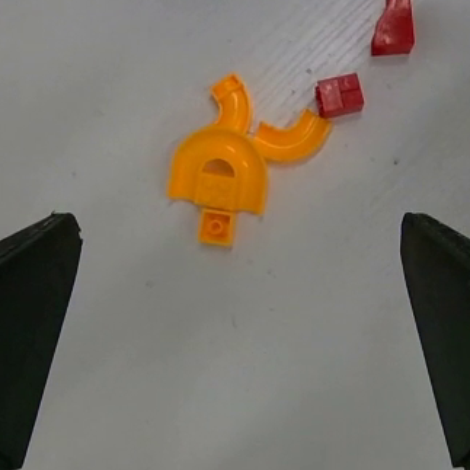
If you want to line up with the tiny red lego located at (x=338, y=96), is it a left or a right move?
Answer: Right.
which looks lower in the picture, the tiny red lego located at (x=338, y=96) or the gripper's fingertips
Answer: The gripper's fingertips.
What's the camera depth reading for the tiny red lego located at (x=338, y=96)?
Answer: ~27.0 centimeters.
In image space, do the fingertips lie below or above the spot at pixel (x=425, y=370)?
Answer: Above.
